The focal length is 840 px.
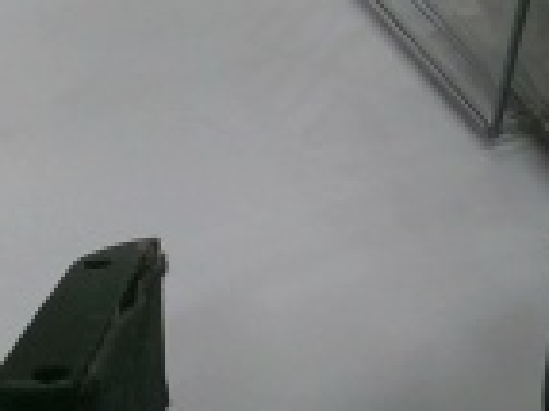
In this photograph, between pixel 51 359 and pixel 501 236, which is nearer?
pixel 51 359

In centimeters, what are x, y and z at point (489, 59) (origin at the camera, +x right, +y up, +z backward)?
(4.4, 3.0, -17.3)

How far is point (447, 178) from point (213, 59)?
57 millimetres

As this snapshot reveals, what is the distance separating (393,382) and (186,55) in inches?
3.42

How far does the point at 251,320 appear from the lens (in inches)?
5.29

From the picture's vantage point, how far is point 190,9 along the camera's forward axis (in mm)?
189

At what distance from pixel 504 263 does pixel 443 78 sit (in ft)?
0.154

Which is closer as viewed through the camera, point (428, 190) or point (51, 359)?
point (51, 359)

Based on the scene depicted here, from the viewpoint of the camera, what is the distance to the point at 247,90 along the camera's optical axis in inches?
6.72

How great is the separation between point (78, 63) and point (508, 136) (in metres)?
0.089

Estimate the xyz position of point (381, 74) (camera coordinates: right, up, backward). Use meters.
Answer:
(0.022, 0.026, -0.172)

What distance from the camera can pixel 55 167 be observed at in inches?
6.24

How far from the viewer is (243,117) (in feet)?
0.544

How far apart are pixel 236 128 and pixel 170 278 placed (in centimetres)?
3.7

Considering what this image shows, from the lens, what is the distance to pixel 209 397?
126 mm

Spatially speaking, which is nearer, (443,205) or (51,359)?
(51,359)

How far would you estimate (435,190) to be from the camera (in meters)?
0.152

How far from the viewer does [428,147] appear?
15.8cm

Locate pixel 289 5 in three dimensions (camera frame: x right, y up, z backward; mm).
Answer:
(3, 44, -189)

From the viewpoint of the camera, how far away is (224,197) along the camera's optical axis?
0.498 feet

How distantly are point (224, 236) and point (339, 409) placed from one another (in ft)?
0.126
